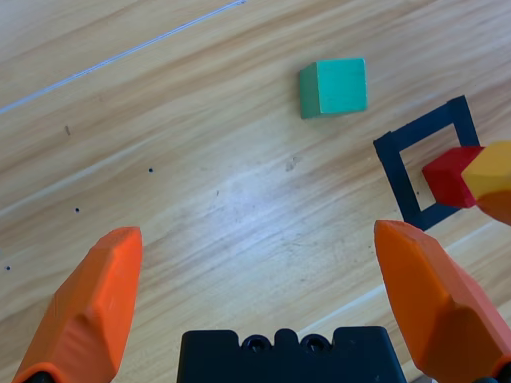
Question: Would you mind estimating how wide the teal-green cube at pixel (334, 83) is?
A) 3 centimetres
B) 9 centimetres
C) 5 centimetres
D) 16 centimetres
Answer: C

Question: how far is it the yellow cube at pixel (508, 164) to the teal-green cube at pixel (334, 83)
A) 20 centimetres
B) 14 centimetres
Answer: B

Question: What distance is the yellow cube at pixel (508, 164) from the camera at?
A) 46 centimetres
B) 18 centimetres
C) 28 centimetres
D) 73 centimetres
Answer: C

